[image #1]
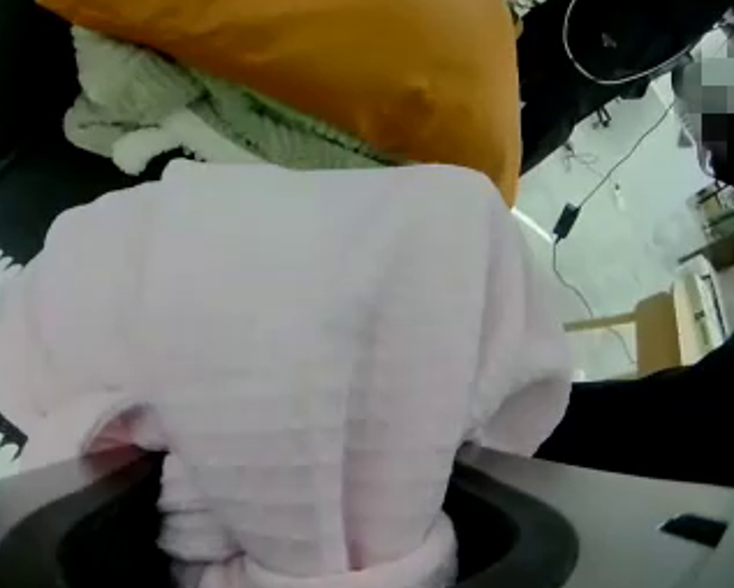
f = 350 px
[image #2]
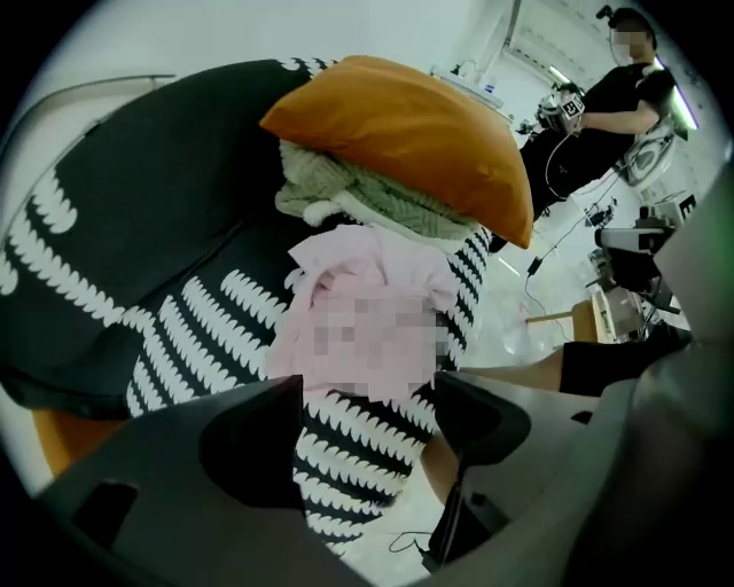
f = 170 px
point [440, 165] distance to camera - 223 millimetres.
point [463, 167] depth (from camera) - 217 millimetres.
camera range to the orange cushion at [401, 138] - 202 millimetres.
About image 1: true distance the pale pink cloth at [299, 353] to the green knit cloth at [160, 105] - 363 millimetres.
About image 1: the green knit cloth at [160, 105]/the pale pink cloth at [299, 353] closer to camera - The pale pink cloth.
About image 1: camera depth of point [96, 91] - 241 millimetres.
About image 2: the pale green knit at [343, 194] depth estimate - 318 millimetres.
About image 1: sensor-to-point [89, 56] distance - 230 millimetres.
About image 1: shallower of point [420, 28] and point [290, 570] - Point [290, 570].
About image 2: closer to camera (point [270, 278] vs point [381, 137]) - Point [381, 137].
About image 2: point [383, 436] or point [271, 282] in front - Point [383, 436].
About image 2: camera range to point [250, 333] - 229 millimetres.
